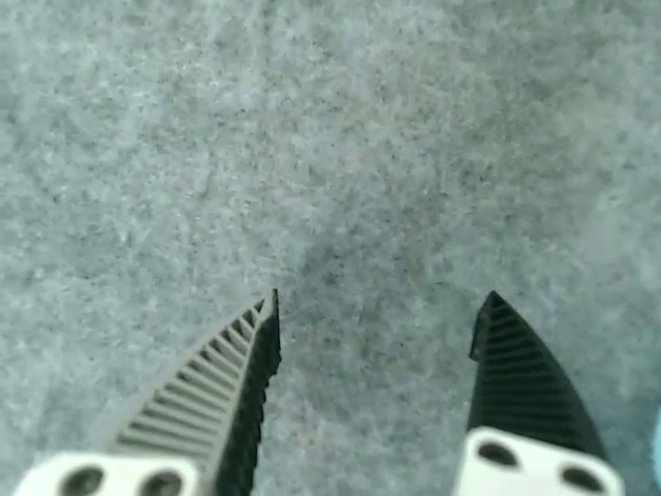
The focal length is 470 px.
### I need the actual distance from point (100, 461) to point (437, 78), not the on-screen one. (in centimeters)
~11.1 centimeters

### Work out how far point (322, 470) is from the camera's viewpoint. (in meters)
~0.134 meters

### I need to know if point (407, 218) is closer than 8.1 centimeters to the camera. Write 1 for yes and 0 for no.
0

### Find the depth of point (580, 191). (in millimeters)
~124 millimeters

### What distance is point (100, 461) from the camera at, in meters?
~0.072 meters

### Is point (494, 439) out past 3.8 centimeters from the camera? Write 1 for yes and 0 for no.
1

